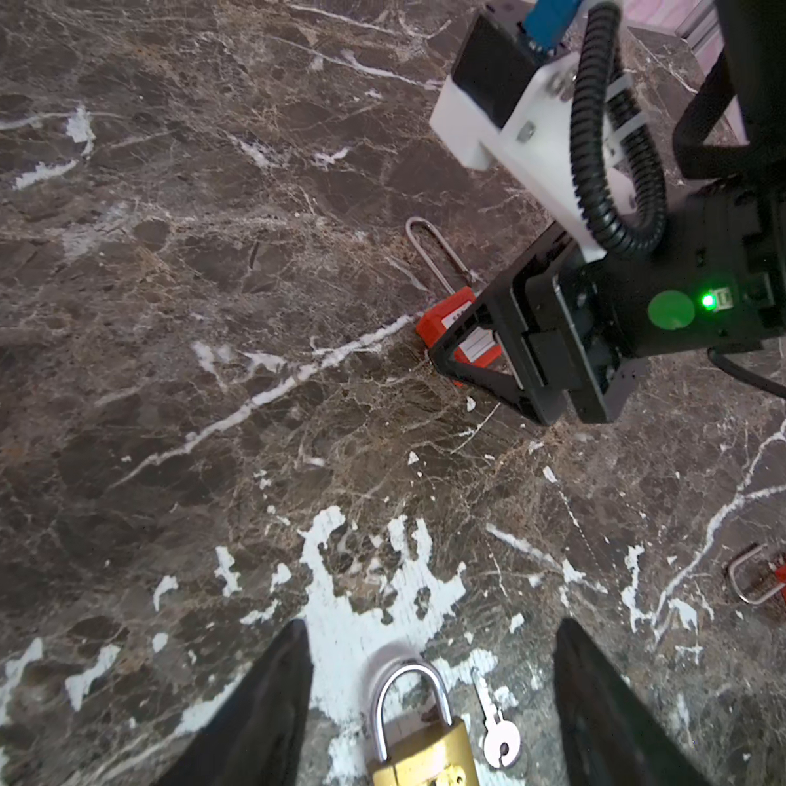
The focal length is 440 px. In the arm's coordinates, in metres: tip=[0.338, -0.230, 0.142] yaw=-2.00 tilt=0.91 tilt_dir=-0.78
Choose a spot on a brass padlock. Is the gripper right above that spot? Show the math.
Brass padlock: pixel (430, 760)
Spot straight below the gripper: (308, 608)
Gap right in the picture ≈ 0.055 m
Gap up in the picture ≈ -0.058 m
Picture right, in the arm's axes = (cos(yaw), sin(yaw)) = (cos(-2.00), sin(-2.00)) = (-0.416, -0.909)
Picture up, in the arm's axes = (-sin(yaw), cos(yaw)) = (0.909, -0.416)
Move = gap right × picture right + gap up × picture up = 0.055 × (-0.416, -0.909) + (-0.058) × (0.909, -0.416) = (-0.076, -0.026) m
Target = tip + move = (0.338, -0.230) + (-0.076, -0.026) = (0.262, -0.256) m
Distance to move = √((-0.076)² + (-0.026)²) = 0.080 m
Lined up (within 0.02 m)? 0.080 ≥ 0.02, so no
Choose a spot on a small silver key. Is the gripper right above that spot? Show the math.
Small silver key: pixel (500, 743)
Spot straight below the gripper: (308, 608)
Gap right in the picture ≈ 0.102 m
Gap up in the picture ≈ -0.062 m
Picture right, in the arm's axes = (cos(yaw), sin(yaw)) = (cos(-2.00), sin(-2.00)) = (-0.416, -0.909)
Picture up, in the arm's axes = (-sin(yaw), cos(yaw)) = (0.909, -0.416)
Move = gap right × picture right + gap up × picture up = 0.102 × (-0.416, -0.909) + (-0.062) × (0.909, -0.416) = (-0.099, -0.067) m
Target = tip + move = (0.338, -0.230) + (-0.099, -0.067) = (0.239, -0.297) m
Distance to move = √((-0.099)² + (-0.067)²) = 0.120 m
Lined up (within 0.02 m)? 0.120 ≥ 0.02, so no
